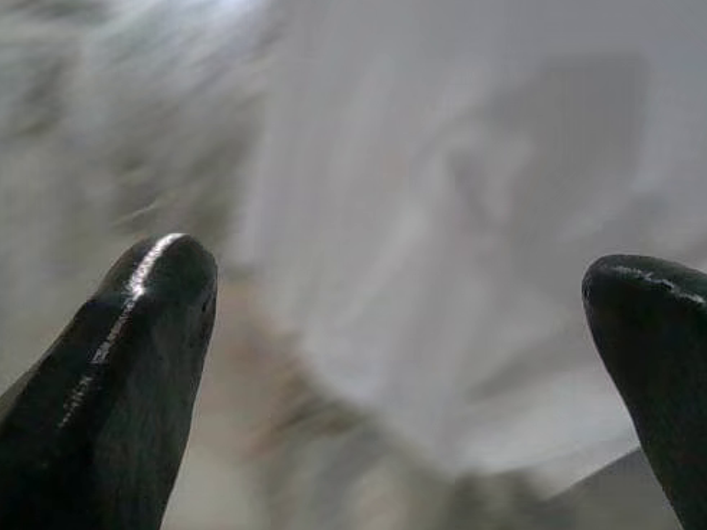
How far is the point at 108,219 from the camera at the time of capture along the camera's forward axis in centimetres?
87.1

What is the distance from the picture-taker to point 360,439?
81.8 centimetres

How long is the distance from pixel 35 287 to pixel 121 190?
18.6 centimetres

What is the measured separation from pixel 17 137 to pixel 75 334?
101.2cm

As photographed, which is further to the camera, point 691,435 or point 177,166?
point 177,166

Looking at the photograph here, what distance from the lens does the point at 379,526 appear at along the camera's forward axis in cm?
77.9

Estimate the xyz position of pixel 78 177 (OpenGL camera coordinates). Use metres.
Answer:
(-0.423, 0.135, -0.901)

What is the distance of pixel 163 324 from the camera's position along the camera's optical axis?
0.249 ft

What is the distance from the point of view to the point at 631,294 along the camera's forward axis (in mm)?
88

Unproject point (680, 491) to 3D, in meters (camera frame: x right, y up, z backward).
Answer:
(0.043, -0.030, -0.078)

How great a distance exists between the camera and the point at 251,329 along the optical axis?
83.9cm

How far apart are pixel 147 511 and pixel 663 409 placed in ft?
0.229

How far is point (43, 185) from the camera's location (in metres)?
0.888

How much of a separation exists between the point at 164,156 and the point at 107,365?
0.940 metres

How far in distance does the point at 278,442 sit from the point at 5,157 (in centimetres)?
60.4

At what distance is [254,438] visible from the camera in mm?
803

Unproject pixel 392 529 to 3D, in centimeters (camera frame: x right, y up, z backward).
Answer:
(5.1, -34.4, -78.0)

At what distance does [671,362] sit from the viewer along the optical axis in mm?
79

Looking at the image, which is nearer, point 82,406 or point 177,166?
point 82,406

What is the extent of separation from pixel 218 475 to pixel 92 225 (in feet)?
1.314
